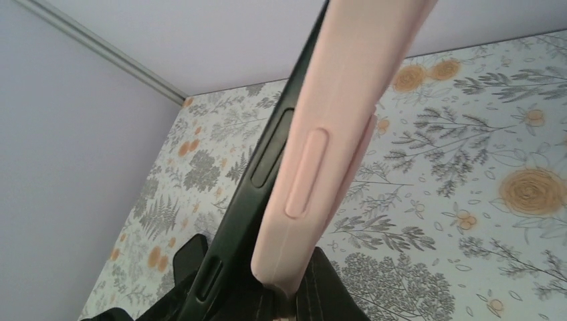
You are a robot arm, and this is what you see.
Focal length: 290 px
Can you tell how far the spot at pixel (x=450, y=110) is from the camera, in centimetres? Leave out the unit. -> 30
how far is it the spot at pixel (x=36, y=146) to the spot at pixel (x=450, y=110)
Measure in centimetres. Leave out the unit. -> 77
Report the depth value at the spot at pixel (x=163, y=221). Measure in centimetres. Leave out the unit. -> 58
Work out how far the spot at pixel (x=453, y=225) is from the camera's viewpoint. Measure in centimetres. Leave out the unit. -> 25
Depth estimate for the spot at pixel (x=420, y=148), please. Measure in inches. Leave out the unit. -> 12
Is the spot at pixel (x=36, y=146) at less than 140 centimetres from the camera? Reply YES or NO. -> YES
